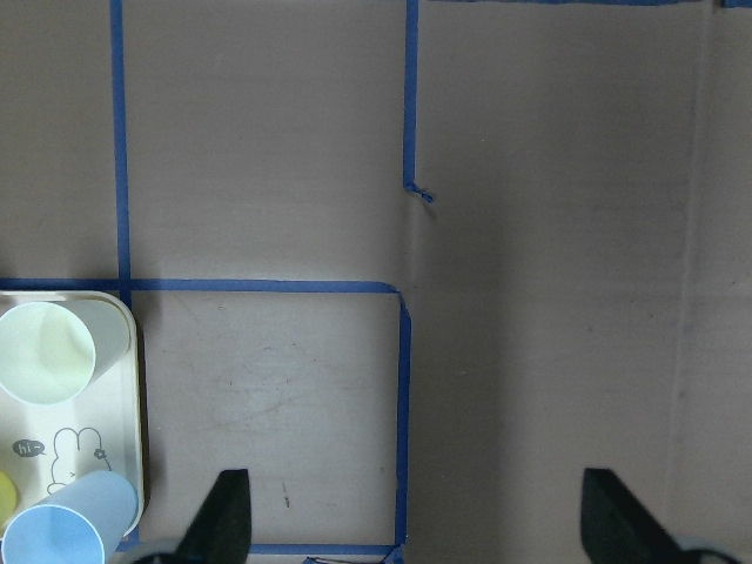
Determine if the end effector, advanced 60 centimetres along its pointing direction, would still be short of the pale green cup. -> no
Does the pale green cup lie left or right of the jaws? -> left
